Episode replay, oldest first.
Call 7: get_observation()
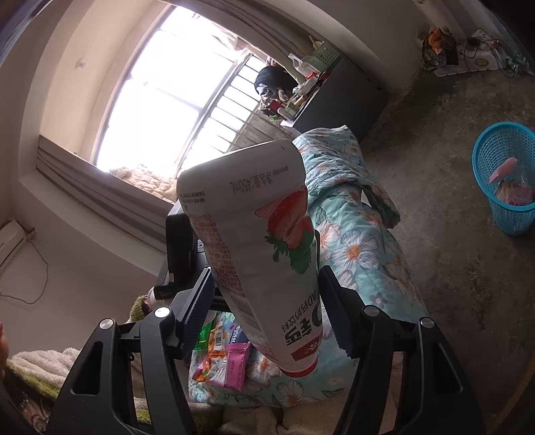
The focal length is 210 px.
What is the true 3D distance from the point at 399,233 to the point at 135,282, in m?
1.741
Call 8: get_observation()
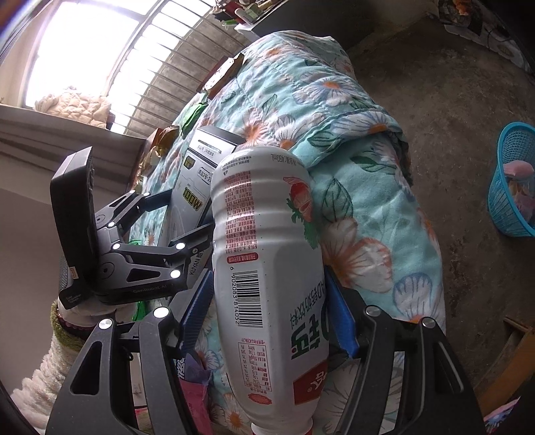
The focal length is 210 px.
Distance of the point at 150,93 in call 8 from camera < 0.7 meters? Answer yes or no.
no
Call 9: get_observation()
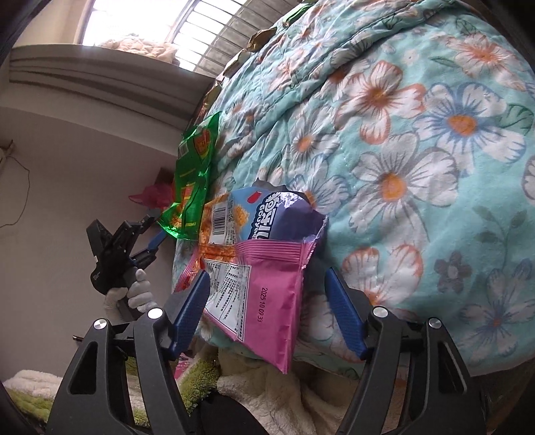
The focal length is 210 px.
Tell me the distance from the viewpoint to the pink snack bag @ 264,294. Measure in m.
0.126
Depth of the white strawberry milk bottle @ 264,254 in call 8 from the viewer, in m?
0.089
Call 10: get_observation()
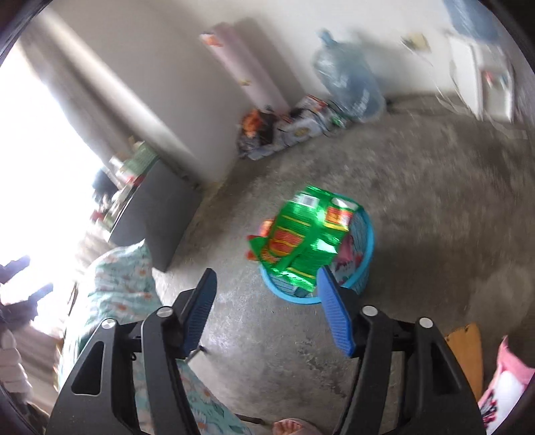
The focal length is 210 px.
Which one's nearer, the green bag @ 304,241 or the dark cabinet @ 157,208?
green bag
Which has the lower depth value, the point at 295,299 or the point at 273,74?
point at 295,299
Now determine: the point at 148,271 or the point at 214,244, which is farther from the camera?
point at 214,244
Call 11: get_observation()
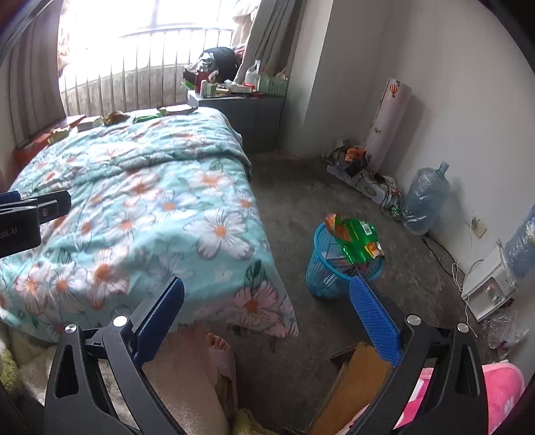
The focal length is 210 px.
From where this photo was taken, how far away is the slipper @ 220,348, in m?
0.512
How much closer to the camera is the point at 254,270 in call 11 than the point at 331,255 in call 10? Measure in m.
0.133
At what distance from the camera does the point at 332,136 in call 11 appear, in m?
1.445
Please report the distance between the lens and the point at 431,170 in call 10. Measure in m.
0.520
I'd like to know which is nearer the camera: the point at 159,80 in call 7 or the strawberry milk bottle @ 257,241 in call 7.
strawberry milk bottle @ 257,241 in call 7
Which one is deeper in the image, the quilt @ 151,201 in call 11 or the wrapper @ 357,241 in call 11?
wrapper
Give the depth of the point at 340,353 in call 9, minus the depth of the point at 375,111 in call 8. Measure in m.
-0.037
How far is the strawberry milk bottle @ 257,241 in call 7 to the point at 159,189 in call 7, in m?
2.295
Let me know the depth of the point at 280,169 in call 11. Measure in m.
1.298
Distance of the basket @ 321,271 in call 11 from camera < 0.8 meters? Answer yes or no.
yes
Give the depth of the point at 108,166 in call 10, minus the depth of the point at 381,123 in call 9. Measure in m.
0.938
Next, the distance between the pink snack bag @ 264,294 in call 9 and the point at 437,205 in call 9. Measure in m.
0.112
